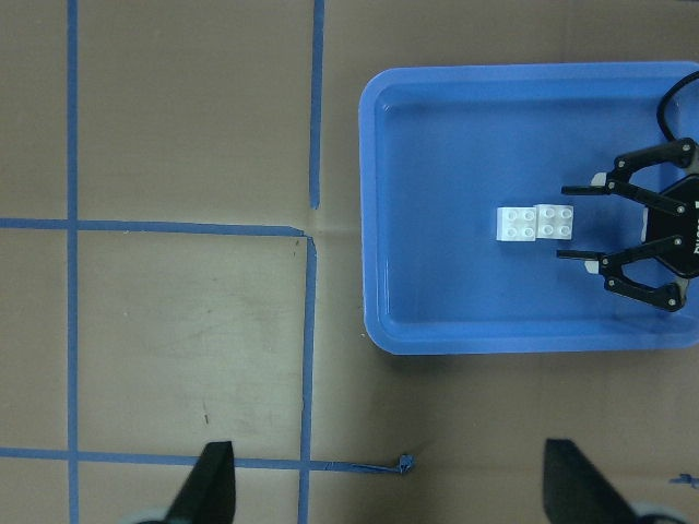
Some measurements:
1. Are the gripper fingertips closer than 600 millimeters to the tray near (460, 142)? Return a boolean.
True
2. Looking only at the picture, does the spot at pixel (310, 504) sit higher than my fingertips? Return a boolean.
False
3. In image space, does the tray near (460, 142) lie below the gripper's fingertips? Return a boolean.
False
